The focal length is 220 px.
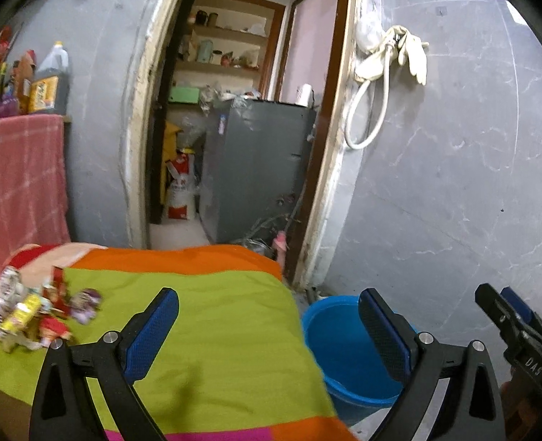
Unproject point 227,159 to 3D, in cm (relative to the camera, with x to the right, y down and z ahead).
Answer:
(-21.2, -29.4, 102.9)

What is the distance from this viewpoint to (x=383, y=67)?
55.7 centimetres

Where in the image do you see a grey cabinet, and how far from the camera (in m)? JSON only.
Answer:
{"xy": [254, 171], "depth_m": 1.111}

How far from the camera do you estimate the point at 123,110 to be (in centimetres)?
47.6

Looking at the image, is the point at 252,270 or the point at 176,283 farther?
the point at 252,270

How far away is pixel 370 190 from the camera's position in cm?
80.4

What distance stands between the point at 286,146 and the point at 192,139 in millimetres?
793

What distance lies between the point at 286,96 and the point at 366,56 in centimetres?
98.8

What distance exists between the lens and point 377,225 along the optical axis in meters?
0.770

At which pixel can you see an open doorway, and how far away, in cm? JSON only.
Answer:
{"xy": [229, 128], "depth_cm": 96.4}

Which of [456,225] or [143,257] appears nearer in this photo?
[143,257]

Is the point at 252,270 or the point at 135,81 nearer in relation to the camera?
the point at 252,270

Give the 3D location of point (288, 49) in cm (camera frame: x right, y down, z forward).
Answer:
(15.6, -144.1, 145.5)

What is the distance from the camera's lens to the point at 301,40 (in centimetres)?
125.6

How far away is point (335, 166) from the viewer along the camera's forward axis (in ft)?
2.722

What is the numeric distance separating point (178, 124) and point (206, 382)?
66.35 inches

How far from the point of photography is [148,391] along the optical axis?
0.394 feet

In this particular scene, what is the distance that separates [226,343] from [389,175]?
2.504 ft

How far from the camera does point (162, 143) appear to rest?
1.285 meters
